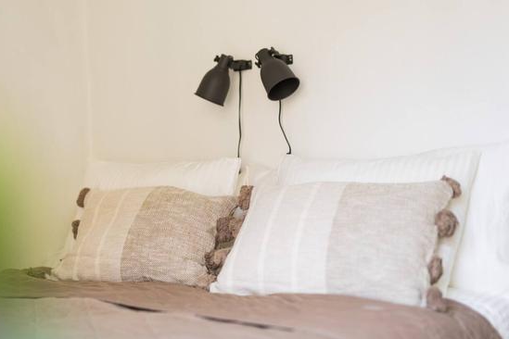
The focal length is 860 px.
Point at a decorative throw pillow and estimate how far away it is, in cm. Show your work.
Pixel: (344, 241)
Edge pixels: (229, 254), (453, 232)
Apparent size = sqrt((453 - 229)^2 + (254 - 232)^2) = 225 px
True size: about 52.2 cm
Depth = focal length * true size / apparent size = 860 * 52.2 / 225 = 199.5 cm
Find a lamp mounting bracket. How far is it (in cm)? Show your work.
Pixel: (235, 63)
Edge pixels: (214, 57), (250, 67)
Apparent size = sqrt((250 - 214)^2 + (67 - 57)^2) = 37 px
True size: about 11.3 cm
Depth = focal length * true size / apparent size = 860 * 11.3 / 37 = 262.6 cm
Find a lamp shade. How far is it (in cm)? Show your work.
Pixel: (216, 81)
Edge pixels: (209, 100), (227, 56)
Apparent size = sqrt((227 - 209)^2 + (100 - 56)^2) = 48 px
True size: about 14.3 cm
Depth = focal length * true size / apparent size = 860 * 14.3 / 48 = 256.2 cm
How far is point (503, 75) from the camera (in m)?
2.162
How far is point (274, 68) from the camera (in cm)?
242.6
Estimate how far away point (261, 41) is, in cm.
257.0
